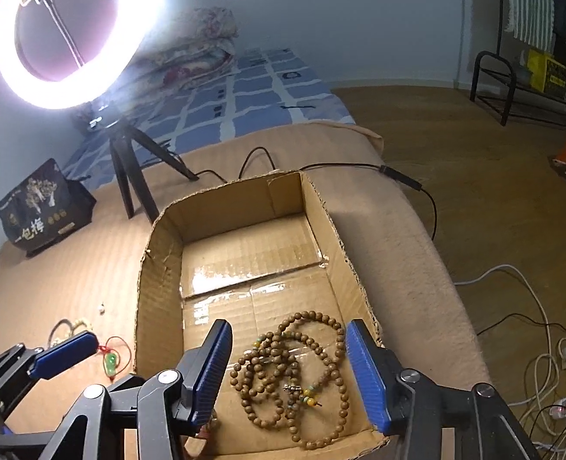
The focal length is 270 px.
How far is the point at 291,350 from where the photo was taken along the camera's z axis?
0.203 metres

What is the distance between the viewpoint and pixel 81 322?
0.266 metres

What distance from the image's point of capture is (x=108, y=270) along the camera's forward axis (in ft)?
1.047

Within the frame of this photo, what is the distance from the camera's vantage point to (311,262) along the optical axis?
261 millimetres

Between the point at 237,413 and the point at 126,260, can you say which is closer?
the point at 237,413

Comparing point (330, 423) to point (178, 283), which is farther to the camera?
point (178, 283)

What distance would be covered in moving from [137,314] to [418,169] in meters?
0.934

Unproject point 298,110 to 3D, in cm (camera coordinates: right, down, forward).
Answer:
(3.4, -26.7, 54.8)

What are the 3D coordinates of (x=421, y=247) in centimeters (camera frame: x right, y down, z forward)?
(15.3, 1.7, 26.6)

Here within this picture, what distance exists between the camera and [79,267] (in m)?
0.338

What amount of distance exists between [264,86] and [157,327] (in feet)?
2.425

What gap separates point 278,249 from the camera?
10.97 inches

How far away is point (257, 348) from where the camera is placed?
0.647ft

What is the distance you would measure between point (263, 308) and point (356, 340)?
151mm

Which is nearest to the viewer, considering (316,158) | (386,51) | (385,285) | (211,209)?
(385,285)

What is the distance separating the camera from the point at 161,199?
1.315ft

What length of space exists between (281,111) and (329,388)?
1.782 ft

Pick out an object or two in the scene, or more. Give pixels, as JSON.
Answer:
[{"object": "glaring ring light", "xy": [65, 34]}]
